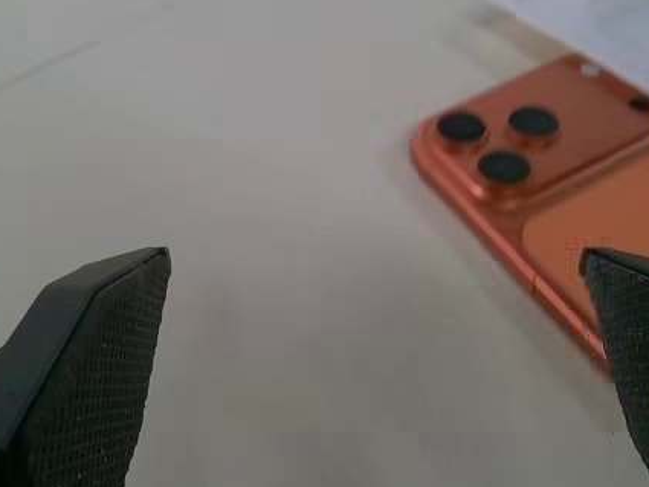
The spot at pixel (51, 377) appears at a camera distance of 0.062 m.
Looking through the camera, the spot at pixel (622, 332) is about 0.091 m away.
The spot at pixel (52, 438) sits 0.061 m from the camera.
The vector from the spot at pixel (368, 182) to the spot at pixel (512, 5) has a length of 0.101 m.
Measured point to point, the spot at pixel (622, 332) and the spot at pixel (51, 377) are 0.079 m apart.
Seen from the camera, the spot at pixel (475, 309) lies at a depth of 0.151 m.
